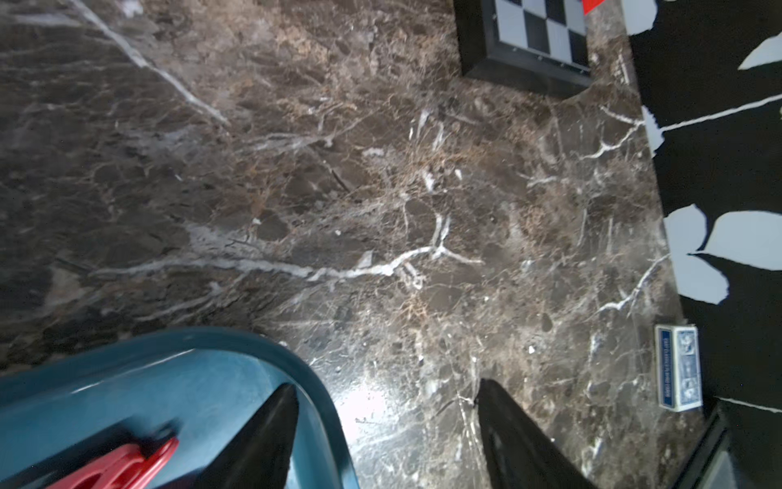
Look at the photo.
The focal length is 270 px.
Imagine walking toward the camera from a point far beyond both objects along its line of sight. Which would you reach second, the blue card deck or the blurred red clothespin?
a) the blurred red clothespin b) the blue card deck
a
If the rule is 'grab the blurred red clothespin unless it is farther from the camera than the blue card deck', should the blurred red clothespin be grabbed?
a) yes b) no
a
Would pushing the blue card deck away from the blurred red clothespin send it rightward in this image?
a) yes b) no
a
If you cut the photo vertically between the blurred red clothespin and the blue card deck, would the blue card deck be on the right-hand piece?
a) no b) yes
b
